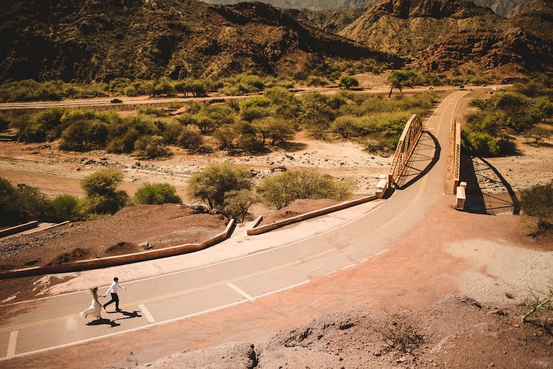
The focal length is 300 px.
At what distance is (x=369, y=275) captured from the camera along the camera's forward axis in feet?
42.1

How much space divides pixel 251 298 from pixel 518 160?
40.5 m

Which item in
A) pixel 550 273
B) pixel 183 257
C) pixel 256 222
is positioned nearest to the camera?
pixel 550 273

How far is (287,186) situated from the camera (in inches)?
1013

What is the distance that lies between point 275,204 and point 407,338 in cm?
1803

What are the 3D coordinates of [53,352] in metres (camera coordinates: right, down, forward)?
(-6.61, 5.00, 9.01)

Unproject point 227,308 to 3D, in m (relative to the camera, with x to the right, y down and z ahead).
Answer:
(-1.77, 4.51, 11.04)

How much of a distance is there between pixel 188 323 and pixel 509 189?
32823 mm

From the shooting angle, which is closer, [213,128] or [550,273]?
[550,273]

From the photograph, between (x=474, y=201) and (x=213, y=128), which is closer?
(x=474, y=201)

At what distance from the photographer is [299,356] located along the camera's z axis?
26.4ft

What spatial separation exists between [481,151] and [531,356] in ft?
125

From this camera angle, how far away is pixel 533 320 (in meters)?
8.19

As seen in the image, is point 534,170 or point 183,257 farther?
point 534,170

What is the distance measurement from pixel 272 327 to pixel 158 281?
18.5 ft

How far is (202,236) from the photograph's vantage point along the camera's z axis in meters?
16.8

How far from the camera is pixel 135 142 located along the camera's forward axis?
44750 mm

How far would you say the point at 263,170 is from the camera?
36.9 m

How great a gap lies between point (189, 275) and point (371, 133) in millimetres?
39251

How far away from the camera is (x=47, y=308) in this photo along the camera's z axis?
10.9 metres

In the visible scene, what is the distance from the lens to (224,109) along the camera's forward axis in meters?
57.8

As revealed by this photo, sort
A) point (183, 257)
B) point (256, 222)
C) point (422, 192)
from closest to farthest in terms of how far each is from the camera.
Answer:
point (183, 257)
point (256, 222)
point (422, 192)

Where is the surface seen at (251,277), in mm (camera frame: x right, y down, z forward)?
(-1053, 3989, 12984)
